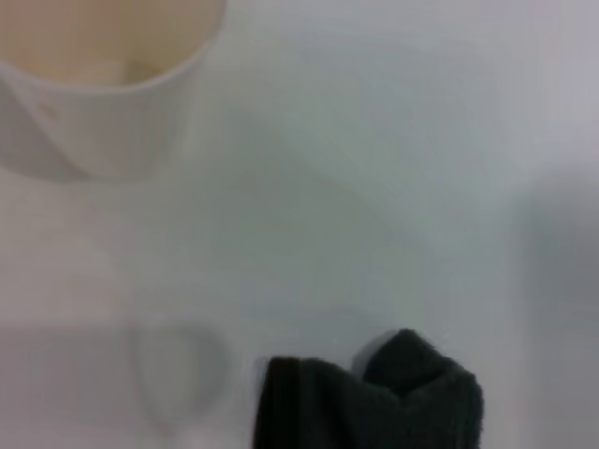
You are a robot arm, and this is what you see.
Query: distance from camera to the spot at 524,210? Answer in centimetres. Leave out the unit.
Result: 26
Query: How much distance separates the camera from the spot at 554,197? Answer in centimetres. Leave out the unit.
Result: 26
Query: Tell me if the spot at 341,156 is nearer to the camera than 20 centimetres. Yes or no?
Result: No.
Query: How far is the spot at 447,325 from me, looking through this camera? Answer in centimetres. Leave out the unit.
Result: 24
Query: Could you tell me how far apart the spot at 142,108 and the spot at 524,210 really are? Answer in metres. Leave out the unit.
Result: 0.18
